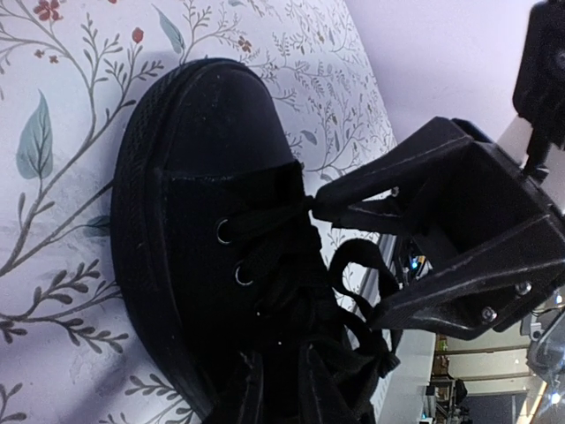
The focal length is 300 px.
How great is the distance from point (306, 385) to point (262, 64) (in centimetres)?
20.5

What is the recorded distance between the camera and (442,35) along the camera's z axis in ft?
1.564

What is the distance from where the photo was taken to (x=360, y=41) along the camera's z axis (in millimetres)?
551

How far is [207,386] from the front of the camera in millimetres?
90

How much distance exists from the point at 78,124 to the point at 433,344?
0.931 meters

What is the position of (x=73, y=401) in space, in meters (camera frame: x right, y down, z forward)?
(-0.070, 0.066, 0.071)

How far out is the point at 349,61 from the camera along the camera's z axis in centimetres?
40.5

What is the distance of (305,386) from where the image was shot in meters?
0.069

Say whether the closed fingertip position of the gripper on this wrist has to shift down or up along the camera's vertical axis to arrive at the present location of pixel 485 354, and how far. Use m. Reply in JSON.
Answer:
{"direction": "down", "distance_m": 2.296}

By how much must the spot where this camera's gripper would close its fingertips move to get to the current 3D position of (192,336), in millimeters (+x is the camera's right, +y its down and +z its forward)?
(-29, -10, -5)

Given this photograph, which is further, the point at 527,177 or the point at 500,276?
the point at 527,177

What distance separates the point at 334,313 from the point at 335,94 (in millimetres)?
270

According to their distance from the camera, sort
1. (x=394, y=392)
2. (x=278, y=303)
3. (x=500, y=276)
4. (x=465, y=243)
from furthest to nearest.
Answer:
(x=394, y=392)
(x=465, y=243)
(x=278, y=303)
(x=500, y=276)

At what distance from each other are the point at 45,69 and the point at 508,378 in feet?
17.605

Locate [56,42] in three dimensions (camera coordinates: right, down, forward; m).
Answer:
(-0.087, -0.064, 0.083)

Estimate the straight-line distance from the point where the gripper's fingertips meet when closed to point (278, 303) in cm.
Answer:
2.0

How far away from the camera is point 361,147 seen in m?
0.370

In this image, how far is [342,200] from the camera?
0.365ft

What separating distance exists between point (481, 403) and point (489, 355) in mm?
1709

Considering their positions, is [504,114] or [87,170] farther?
[504,114]

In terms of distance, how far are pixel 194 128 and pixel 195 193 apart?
2.2 cm

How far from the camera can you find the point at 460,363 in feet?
12.417

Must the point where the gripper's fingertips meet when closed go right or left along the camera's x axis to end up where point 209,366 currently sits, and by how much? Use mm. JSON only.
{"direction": "left", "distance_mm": 24}

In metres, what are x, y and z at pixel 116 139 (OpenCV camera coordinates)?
(-0.065, -0.027, 0.106)

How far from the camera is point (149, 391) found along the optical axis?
0.317ft

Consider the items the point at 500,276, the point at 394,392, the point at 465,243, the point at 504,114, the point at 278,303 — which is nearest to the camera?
the point at 500,276

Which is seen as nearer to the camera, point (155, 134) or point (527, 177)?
point (155, 134)
